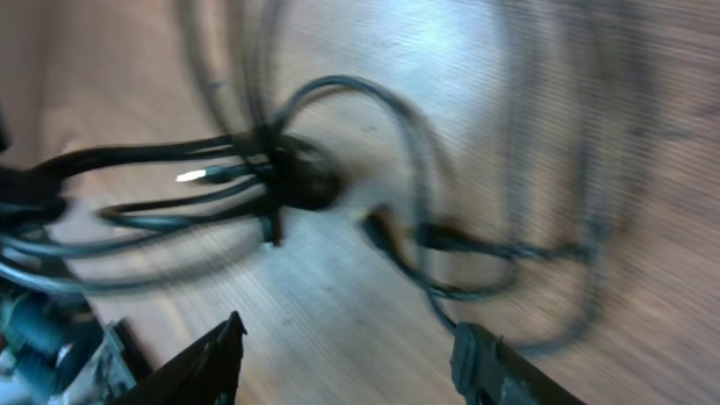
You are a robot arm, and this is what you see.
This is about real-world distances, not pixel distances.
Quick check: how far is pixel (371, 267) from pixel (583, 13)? About 16.7 centimeters
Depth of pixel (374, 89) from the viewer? About 22.4 centimeters
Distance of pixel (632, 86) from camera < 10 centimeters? No
